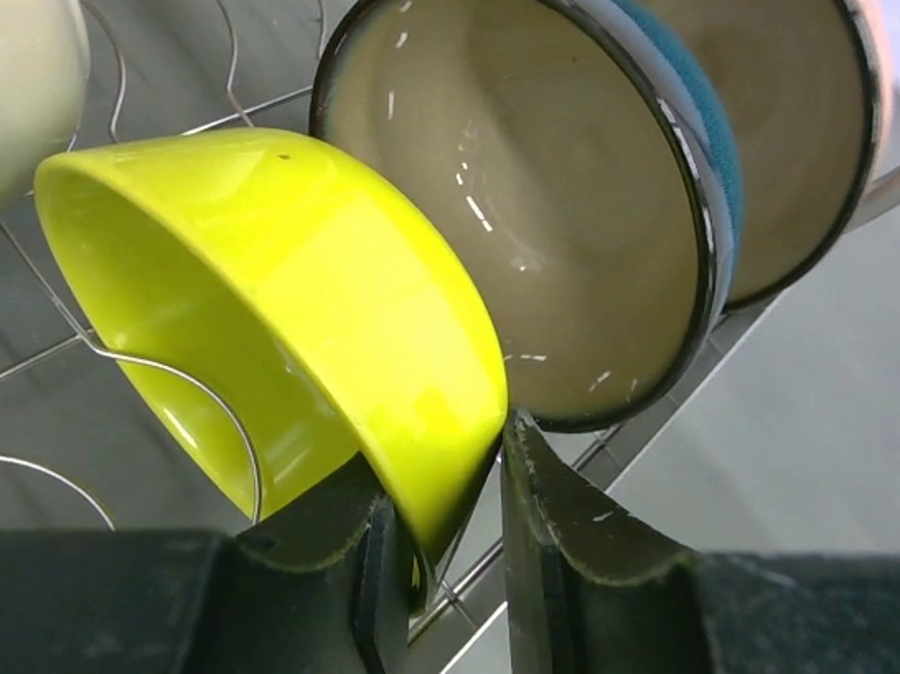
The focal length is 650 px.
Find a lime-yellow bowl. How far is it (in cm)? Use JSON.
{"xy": [253, 261], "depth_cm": 9.0}
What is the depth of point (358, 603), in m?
0.076
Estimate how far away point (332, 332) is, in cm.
9.4
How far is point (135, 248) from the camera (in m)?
0.145
